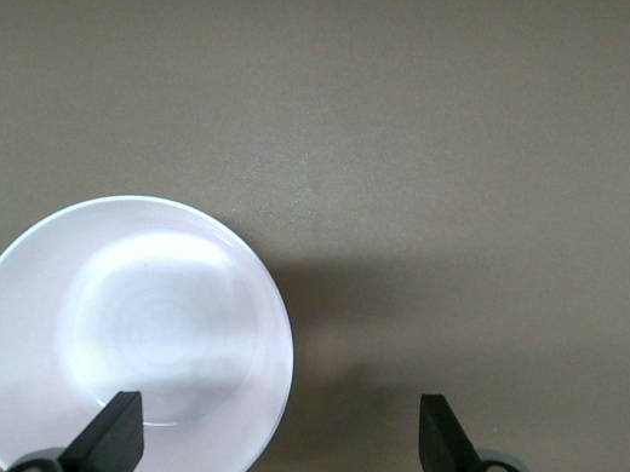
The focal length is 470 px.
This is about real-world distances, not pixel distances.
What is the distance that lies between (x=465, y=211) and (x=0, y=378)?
21.0 centimetres

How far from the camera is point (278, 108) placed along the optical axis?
0.220 metres

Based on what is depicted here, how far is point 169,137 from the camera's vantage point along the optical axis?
0.217 meters

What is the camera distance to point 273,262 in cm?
21.9

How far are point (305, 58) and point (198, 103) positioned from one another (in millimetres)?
55

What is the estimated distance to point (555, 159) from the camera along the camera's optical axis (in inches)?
8.93

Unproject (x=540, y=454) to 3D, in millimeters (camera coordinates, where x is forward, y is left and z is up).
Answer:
(224, -107, -104)

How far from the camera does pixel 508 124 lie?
22.6 centimetres

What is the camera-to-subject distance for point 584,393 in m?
0.226

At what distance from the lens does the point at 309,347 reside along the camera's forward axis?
219mm

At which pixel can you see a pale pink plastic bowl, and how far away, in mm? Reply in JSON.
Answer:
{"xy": [129, 347], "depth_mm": 215}

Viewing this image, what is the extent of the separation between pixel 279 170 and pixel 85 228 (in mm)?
87

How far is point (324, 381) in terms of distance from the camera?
219 mm

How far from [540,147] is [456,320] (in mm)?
94

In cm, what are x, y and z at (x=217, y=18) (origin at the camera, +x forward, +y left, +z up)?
(21.9, 4.6, 10.3)
